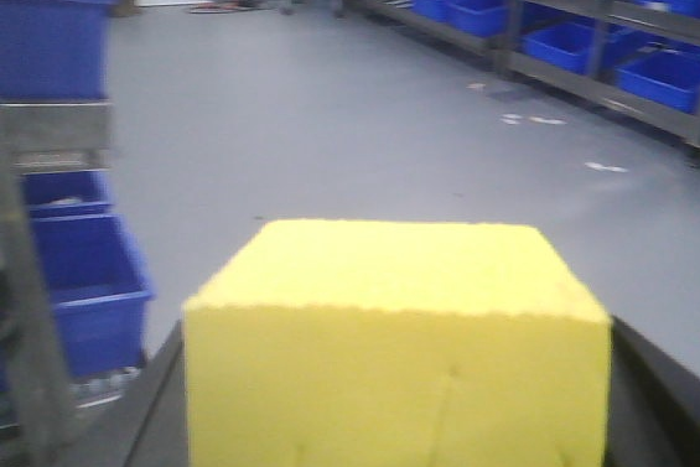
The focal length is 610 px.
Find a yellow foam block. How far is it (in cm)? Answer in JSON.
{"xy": [397, 374], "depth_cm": 7.6}
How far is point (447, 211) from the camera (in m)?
2.16
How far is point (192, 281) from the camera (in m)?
1.76
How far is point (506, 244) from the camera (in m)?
0.10
